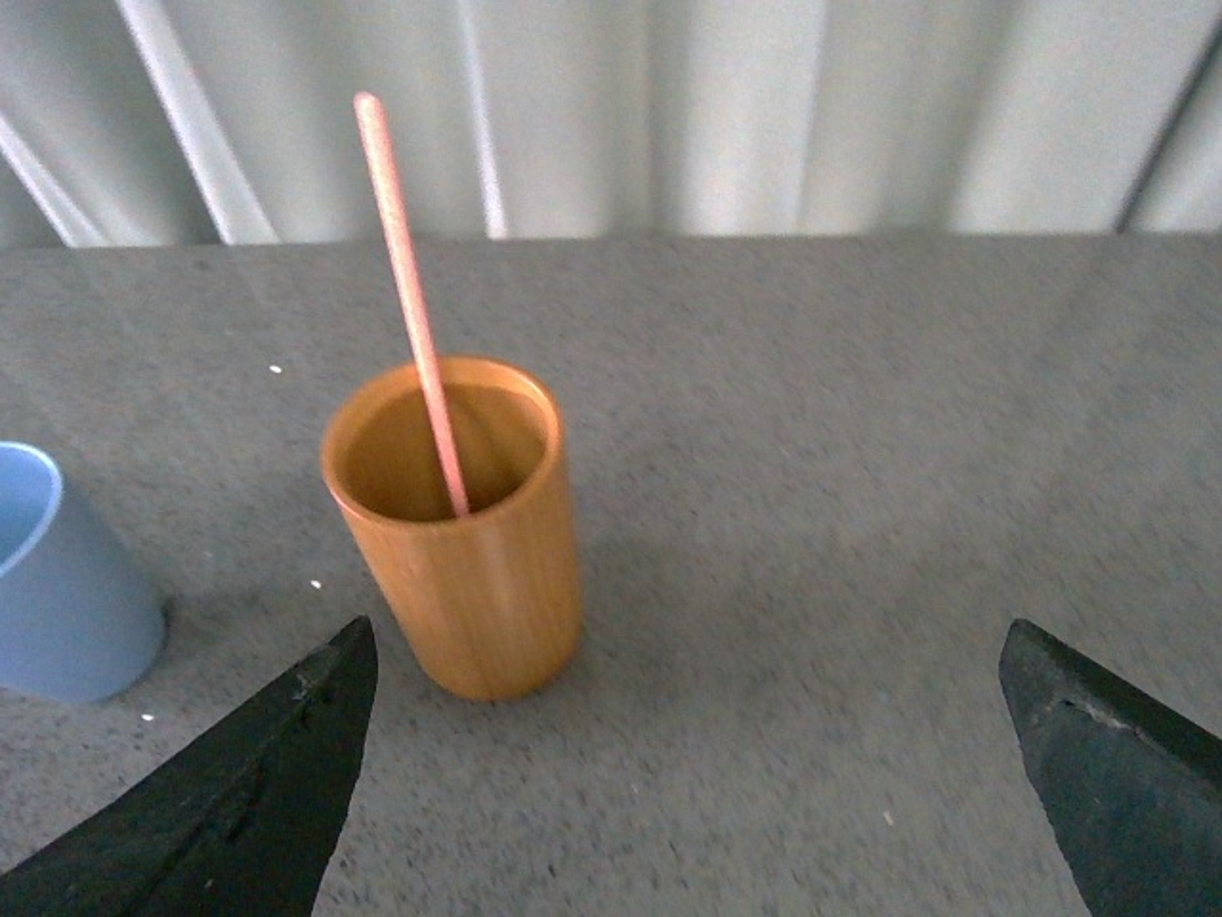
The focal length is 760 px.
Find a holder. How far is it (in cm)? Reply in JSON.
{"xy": [463, 543], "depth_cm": 23.6}
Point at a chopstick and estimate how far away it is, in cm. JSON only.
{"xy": [409, 289], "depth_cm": 26.3}
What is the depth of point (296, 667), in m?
0.087
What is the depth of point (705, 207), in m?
0.543
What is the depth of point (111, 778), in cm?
31.7
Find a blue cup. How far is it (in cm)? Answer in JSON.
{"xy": [60, 583], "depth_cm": 27.7}
